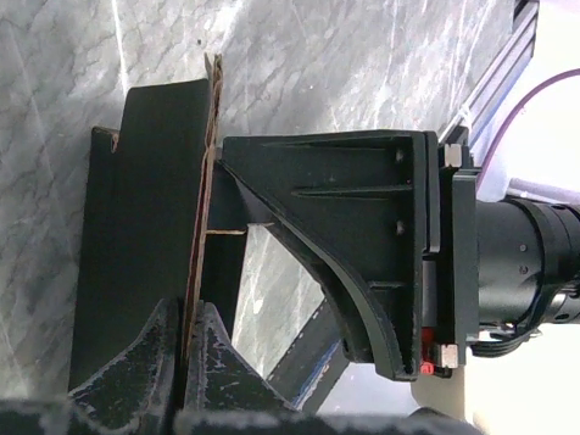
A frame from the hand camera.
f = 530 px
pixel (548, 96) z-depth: 0.705 m
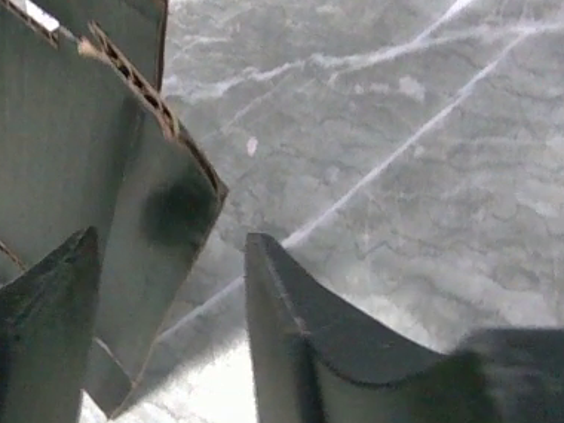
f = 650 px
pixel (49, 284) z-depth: 0.103 m
